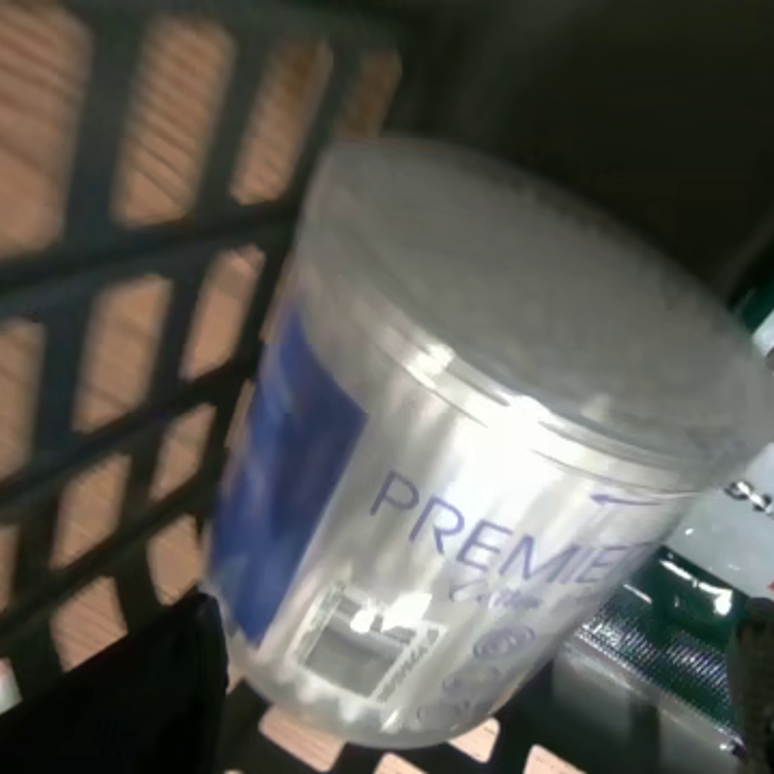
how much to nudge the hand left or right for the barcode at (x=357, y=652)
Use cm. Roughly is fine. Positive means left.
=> 2
